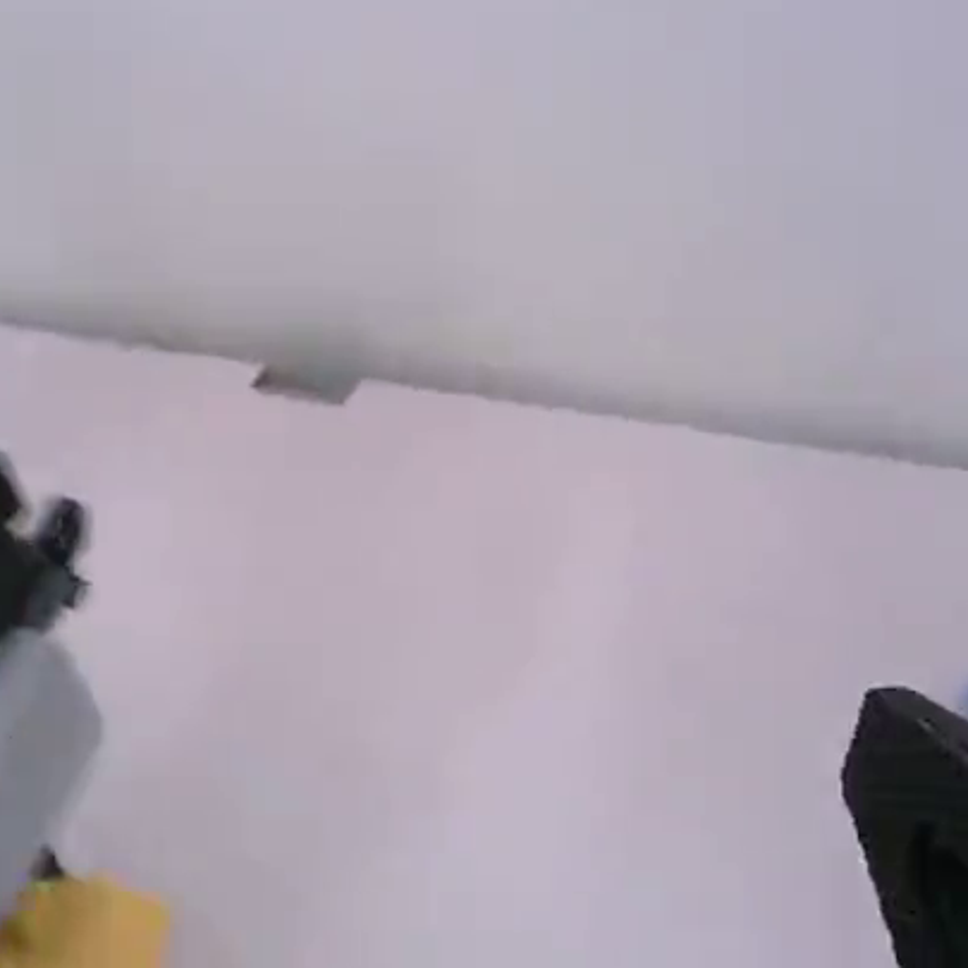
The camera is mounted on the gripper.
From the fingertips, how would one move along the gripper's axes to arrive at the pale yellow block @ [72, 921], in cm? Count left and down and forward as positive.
7.6, 12.6, 6.9

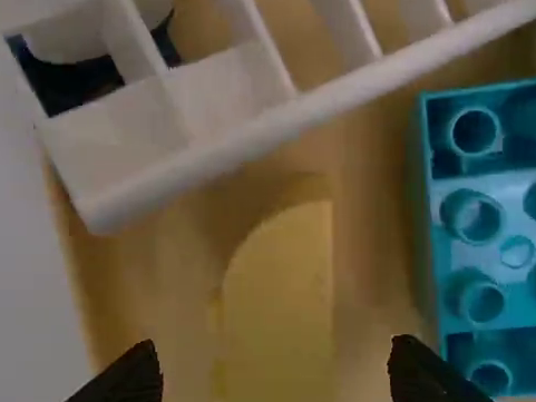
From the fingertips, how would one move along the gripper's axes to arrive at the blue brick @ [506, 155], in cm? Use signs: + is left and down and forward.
-4.7, -4.3, 1.3

